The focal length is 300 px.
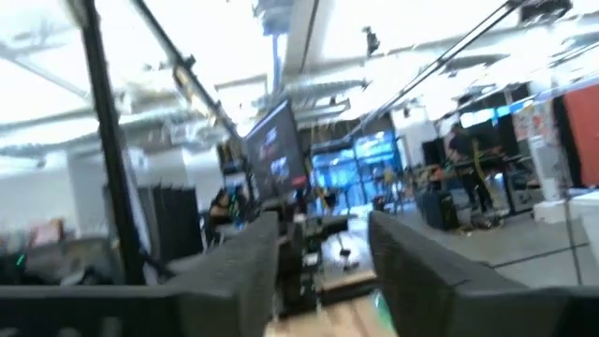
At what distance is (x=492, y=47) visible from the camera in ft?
15.660

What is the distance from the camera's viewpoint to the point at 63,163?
380.9 cm

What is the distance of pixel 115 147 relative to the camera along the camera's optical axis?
71.7 centimetres

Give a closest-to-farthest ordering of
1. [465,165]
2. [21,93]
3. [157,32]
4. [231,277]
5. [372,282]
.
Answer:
[231,277]
[372,282]
[157,32]
[21,93]
[465,165]

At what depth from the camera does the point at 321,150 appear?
544.6cm

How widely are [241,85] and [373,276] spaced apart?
4.301 m

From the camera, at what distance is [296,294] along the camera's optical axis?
0.752 meters

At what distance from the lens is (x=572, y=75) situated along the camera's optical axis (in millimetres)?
4735

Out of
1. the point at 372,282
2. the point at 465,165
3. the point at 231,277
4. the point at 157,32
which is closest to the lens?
the point at 231,277

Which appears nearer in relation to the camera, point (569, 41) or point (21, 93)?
point (21, 93)

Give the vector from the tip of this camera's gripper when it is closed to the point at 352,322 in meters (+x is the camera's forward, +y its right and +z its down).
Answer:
(0.523, 0.105, 0.298)

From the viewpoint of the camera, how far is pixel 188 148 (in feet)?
16.836

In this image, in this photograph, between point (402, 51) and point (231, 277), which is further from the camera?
point (402, 51)

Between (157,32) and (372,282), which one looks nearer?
(372,282)

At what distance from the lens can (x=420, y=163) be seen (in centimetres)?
526.9

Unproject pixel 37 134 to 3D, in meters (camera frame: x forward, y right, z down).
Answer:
(3.831, -3.292, -0.463)

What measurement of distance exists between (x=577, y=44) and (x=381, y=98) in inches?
120.65

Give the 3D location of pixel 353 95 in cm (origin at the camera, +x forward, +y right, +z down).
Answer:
(550.0, 101.8, -136.6)

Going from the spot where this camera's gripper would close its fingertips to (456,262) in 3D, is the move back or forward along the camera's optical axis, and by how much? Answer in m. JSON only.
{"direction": "back", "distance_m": 0.041}

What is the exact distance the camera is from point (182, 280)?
0.060 meters

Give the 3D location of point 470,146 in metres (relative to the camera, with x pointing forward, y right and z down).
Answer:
(4.523, 2.590, -0.362)

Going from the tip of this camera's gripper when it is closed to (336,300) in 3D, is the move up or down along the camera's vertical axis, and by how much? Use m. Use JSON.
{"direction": "down", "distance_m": 0.306}

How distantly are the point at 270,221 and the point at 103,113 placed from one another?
30.27 inches

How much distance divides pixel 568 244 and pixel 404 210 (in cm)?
241.5

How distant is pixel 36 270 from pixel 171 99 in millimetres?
4330

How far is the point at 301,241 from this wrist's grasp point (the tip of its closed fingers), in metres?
0.519

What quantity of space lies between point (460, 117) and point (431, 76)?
86.7 centimetres
